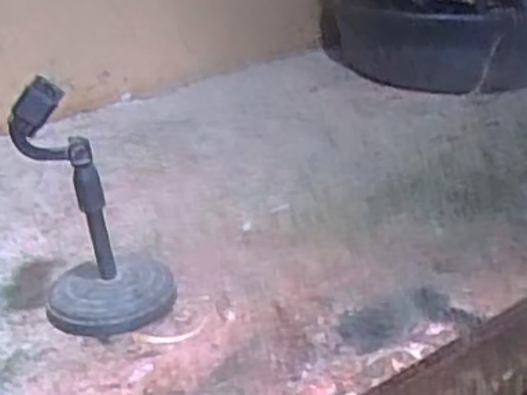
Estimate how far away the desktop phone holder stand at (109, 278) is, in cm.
64.8
